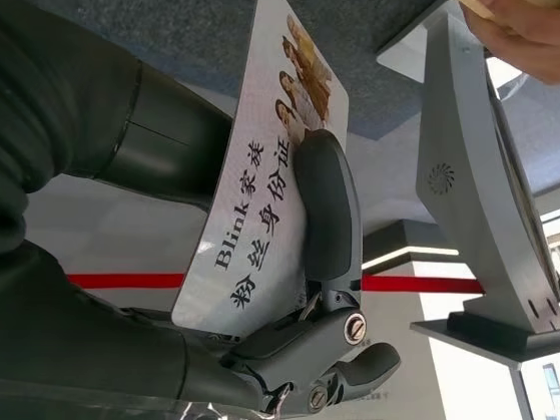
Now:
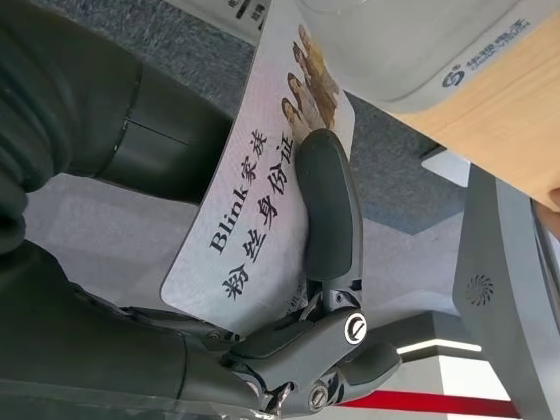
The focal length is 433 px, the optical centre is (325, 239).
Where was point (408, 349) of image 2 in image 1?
[383, 259]
